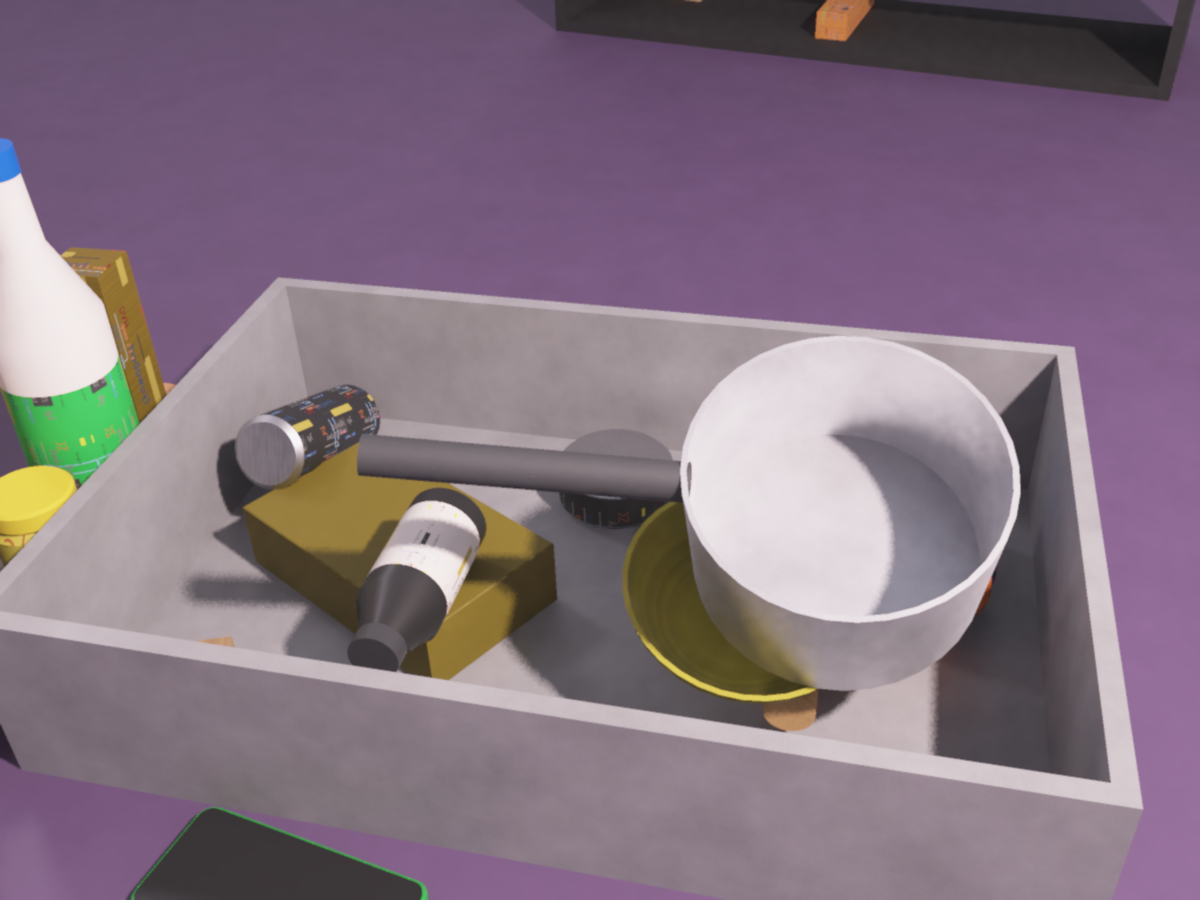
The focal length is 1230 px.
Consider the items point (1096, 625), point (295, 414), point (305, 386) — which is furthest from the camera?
point (305, 386)

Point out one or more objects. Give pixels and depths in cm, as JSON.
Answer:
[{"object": "bottle", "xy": [416, 578], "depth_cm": 70.1}, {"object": "pot", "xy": [805, 504], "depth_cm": 72.4}]

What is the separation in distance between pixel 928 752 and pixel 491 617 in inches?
10.91

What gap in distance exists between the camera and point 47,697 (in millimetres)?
681

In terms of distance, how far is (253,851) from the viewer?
669 millimetres

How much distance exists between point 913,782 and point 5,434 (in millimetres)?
802

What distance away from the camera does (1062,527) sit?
2.460 ft

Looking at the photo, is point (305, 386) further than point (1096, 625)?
Yes

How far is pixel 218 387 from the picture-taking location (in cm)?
88.1

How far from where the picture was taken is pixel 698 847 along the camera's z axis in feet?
2.052

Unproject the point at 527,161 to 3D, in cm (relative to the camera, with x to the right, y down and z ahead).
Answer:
(-8.6, -34.2, 146.2)

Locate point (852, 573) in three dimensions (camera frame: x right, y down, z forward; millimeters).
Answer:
(143, 70, 697)

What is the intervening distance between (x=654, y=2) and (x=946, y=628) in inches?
59.96

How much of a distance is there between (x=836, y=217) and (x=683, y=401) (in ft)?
1.529

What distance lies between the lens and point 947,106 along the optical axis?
1567mm

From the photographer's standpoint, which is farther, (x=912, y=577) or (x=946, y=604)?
(x=912, y=577)

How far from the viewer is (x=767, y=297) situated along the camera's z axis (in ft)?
3.849

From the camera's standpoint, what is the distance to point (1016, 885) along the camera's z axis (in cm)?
58.7
